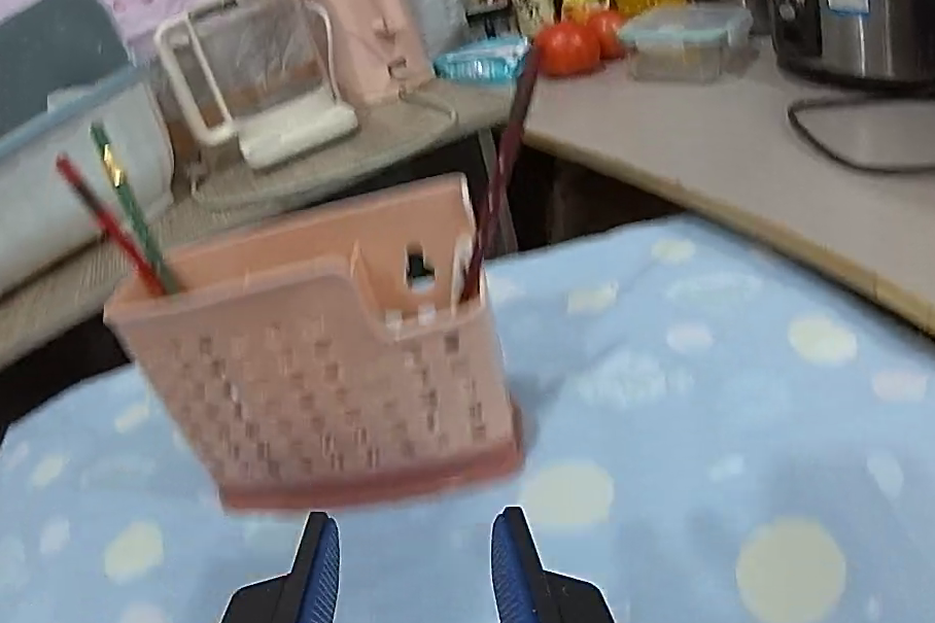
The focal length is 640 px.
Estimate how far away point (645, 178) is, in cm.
51.0
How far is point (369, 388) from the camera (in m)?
0.30
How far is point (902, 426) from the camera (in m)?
0.27
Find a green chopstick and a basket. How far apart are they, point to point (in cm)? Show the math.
Green chopstick: at (98, 136), depth ≈ 31.8 cm
Basket: at (315, 364), depth ≈ 29.4 cm
Difference in the image plane ≈ 19.0 cm
Depth difference = 31.8 - 29.4 = 2.4 cm
Straight-line distance = sqrt(difference in the image plane^2 + depth difference^2) = sqrt(19.0^2 + 2.4^2) = 19.2 cm
